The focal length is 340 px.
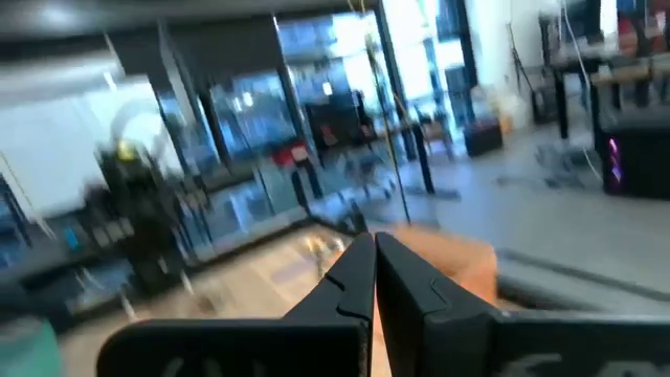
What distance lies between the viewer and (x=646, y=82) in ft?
8.557

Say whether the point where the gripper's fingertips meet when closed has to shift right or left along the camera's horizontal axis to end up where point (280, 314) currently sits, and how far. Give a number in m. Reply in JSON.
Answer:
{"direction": "left", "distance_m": 0.100}

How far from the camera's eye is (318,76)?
3.769m

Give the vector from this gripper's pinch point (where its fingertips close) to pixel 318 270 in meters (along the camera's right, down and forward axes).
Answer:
(-0.051, 0.127, 0.490)

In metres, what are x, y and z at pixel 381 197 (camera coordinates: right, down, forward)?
(0.452, 0.101, 3.855)

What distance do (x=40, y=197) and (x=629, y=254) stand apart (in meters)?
3.733

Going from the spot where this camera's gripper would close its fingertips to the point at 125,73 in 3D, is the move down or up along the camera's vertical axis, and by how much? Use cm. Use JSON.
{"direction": "up", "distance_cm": 97.2}

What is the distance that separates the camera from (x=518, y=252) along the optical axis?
2089 mm

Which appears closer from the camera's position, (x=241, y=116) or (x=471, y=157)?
(x=241, y=116)

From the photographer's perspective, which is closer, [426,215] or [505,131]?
[426,215]

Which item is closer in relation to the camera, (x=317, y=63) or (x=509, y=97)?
(x=317, y=63)

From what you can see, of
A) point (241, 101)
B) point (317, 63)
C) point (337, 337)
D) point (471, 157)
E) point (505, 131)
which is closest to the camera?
point (337, 337)

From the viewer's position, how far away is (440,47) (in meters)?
4.796

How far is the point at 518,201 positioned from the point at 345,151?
1.514 meters

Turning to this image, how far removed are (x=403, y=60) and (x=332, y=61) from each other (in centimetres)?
119.9

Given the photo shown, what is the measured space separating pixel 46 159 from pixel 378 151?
299.0cm

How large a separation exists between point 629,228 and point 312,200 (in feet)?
9.314

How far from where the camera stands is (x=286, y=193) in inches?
151.33

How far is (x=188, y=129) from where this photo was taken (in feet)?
10.160

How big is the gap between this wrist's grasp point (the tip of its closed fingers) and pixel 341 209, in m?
3.654

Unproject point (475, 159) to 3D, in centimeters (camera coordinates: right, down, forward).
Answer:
(172.0, -36.8, 434.9)

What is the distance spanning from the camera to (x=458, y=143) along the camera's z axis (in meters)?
4.812

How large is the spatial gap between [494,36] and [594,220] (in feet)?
12.348

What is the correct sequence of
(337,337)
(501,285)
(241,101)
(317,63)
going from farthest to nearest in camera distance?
(317,63) → (241,101) → (501,285) → (337,337)

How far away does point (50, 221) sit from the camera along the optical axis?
242.7cm

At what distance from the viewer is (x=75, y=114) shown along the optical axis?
249.5 centimetres

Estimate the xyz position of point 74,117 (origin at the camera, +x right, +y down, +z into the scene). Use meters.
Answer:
(-1.979, -0.523, 2.491)
